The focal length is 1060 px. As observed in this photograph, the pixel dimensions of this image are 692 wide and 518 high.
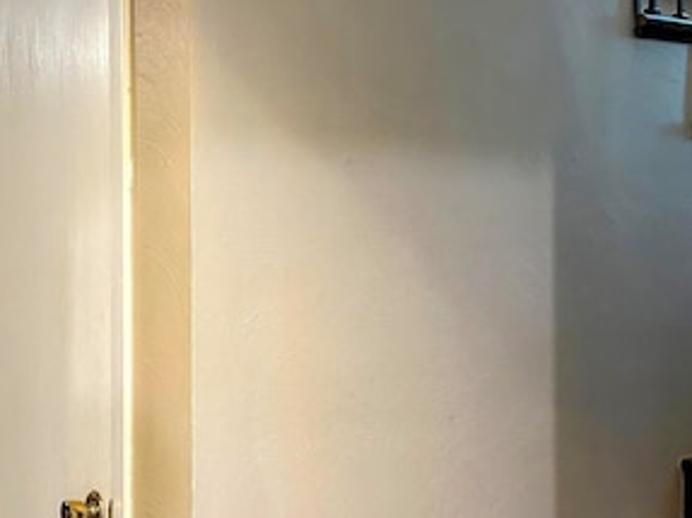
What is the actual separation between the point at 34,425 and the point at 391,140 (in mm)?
863

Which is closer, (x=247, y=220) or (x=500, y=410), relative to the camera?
(x=247, y=220)

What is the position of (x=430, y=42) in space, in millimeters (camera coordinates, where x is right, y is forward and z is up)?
(145, 1896, 382)

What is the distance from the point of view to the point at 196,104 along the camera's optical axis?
157cm

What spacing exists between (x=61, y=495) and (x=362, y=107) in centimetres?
88

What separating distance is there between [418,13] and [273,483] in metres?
0.85

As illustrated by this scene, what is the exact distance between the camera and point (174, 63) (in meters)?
1.59

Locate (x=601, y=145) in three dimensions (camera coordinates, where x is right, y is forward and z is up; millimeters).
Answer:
(515, 2240, 231)

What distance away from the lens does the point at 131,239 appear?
5.54 ft

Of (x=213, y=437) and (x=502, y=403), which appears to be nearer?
(x=213, y=437)

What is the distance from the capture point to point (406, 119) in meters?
1.85

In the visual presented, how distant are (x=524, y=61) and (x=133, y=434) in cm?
103

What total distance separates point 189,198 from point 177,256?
0.09 metres

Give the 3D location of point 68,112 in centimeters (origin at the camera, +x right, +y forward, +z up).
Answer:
(-50, 186, 26)

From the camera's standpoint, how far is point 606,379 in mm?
2256

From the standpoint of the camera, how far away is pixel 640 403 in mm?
2337

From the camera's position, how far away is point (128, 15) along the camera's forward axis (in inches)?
66.4

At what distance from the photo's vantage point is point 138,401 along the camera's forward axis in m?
1.68

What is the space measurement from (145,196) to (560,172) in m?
0.88

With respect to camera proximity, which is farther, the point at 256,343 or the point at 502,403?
the point at 502,403

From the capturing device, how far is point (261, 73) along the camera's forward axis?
64.6 inches
